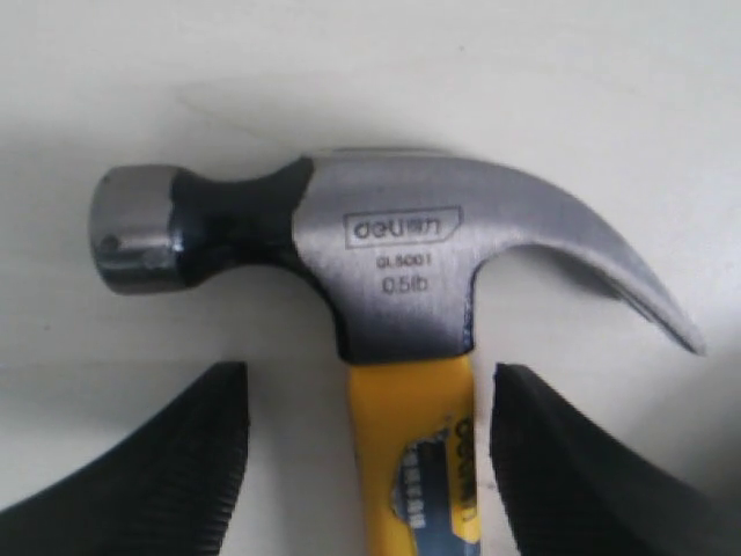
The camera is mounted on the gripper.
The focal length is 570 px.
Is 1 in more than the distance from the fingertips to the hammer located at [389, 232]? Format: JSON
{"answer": false}
